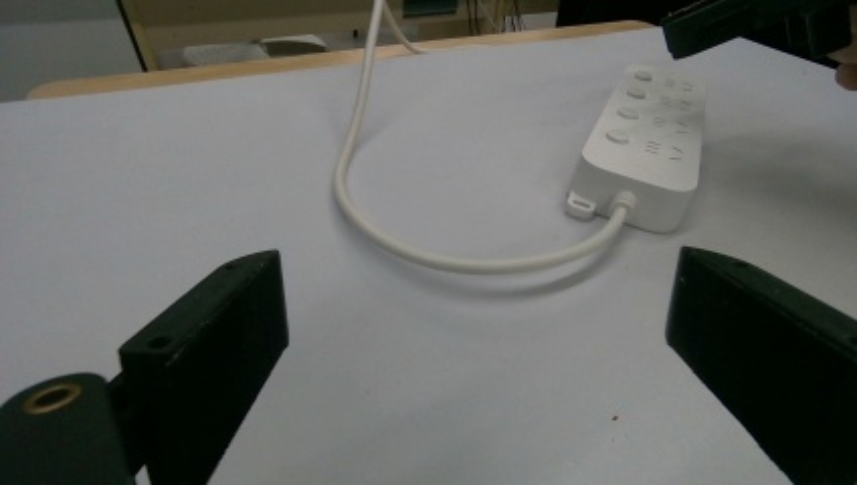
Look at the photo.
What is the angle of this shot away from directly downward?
48°.
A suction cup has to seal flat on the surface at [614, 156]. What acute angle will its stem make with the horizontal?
88°.
